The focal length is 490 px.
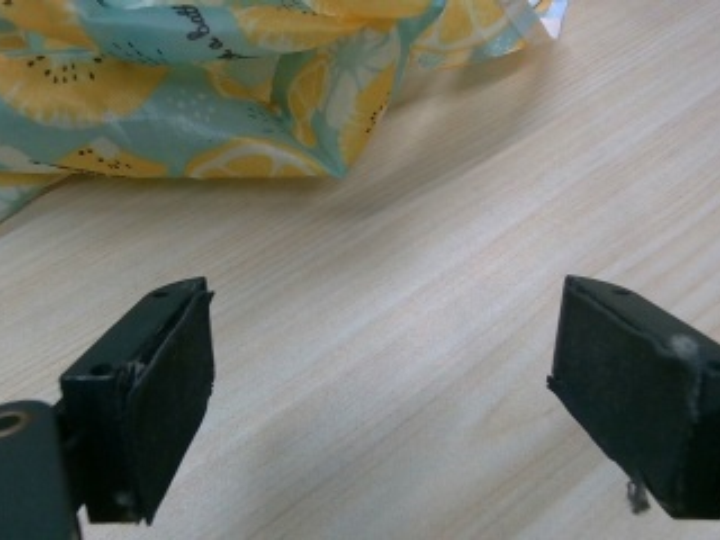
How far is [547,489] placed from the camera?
0.122 m

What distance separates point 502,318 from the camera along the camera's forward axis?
14.7 cm

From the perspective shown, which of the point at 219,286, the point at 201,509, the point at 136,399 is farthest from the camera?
the point at 219,286

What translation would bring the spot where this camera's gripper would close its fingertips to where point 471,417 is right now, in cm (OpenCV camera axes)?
(2.3, 3.2, 1.8)

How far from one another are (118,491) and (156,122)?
120mm

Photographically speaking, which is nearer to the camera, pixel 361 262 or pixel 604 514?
pixel 604 514

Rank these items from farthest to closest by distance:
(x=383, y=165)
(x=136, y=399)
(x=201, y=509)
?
1. (x=383, y=165)
2. (x=201, y=509)
3. (x=136, y=399)

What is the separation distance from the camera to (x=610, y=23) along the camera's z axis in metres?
0.227

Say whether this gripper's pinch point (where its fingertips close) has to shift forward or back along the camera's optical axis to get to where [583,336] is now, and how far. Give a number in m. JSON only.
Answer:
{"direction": "back", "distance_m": 0.025}

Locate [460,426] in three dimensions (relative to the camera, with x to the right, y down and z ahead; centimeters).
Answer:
(2.6, 4.2, 13.0)

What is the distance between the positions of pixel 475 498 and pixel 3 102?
7.04 inches

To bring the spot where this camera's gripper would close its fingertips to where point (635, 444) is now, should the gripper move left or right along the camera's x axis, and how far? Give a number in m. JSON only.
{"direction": "right", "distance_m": 0.036}

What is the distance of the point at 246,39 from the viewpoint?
0.132 m

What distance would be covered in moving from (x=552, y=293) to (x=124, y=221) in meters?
0.143

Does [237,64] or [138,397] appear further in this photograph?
[237,64]

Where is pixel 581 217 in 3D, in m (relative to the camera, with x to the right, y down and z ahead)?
(0.075, -0.018, 0.167)

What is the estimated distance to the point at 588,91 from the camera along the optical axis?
7.94 inches

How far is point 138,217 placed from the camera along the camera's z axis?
6.56 inches

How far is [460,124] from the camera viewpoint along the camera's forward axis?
191 millimetres

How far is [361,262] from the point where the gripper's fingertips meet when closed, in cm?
4.5

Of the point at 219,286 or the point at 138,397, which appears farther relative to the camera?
the point at 219,286

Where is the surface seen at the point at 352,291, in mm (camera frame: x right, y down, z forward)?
(-3, 7, 151)

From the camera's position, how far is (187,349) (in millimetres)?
84

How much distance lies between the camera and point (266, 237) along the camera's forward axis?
16.2 cm

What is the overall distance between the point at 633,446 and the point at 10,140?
188mm

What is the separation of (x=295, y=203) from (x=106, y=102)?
0.067 m
